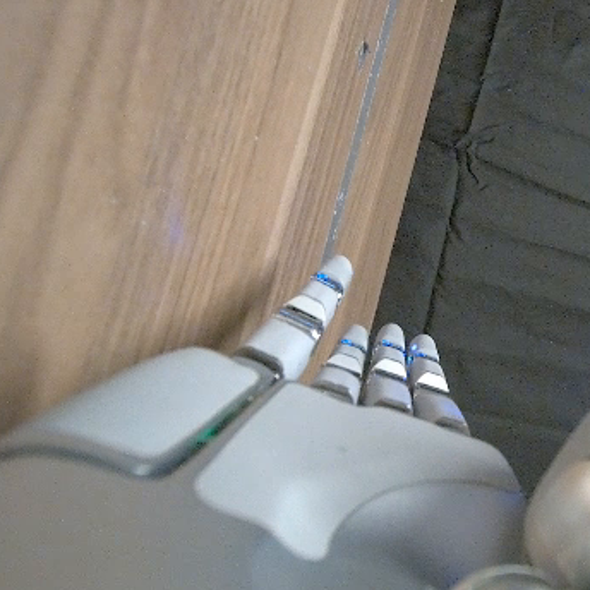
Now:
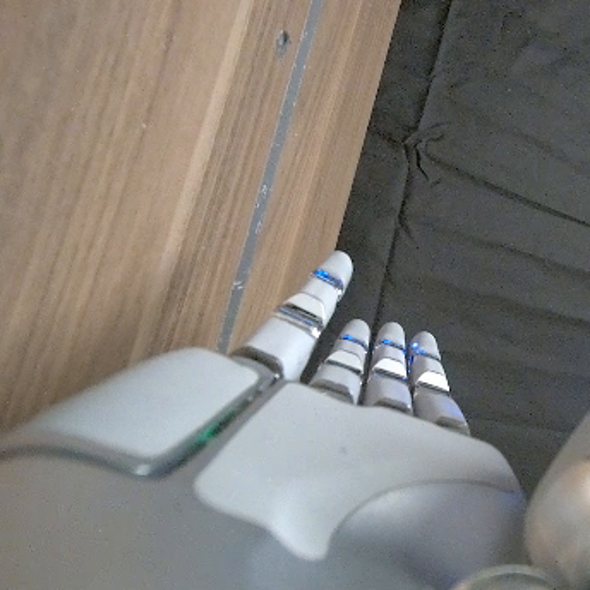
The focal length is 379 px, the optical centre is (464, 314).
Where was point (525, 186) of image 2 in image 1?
[577, 186]
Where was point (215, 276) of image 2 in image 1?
[300, 281]
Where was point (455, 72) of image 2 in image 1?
[505, 74]
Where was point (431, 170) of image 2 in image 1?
[481, 173]
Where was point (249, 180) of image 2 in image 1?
[330, 188]
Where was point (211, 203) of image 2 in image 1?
[301, 211]
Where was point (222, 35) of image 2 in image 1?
[317, 48]
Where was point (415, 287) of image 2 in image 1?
[466, 290]
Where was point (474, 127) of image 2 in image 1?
[524, 128]
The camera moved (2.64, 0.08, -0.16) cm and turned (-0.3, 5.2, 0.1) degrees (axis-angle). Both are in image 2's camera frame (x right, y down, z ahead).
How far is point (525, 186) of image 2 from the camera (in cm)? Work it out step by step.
In image 1: (577, 186)
Lens distortion: small, but non-square pixels can throw off triangulation
Estimated depth ≈ 69.9 cm
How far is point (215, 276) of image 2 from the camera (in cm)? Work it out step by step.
In image 1: (300, 281)
Lens distortion: small
Corrected for the turn = (300, 281) rotated by (0.3, -5.2, -0.1) degrees = (257, 278)
Shift in x = 257 − 215 = 42 px
Pixels from centre = 257 − 464 = -207 px
Depth = (focal length × move right − pixels from centre × move ahead) ÷ shift = (379 × 2.64 − (-207) × (-0.16)) ÷ 42 = (1000.56 − 33.12) ÷ 42 = 967.44 ÷ 42 = 23.0 cm
